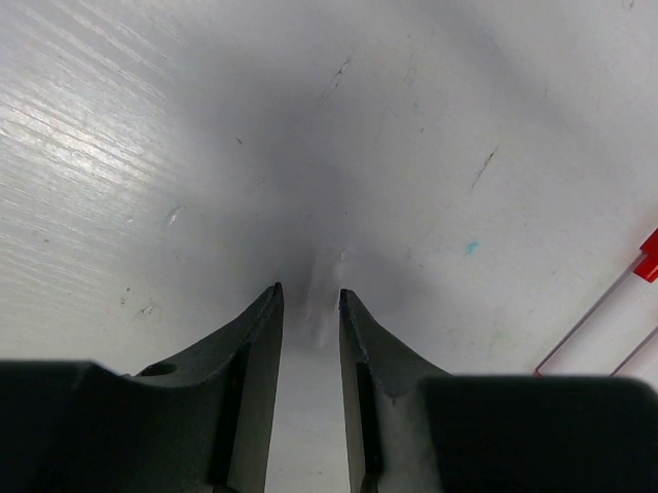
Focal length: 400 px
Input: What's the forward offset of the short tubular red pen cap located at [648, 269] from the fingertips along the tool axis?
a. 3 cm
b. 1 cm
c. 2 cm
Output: a. 3 cm
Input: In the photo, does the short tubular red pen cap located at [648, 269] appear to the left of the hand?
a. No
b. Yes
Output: a. No
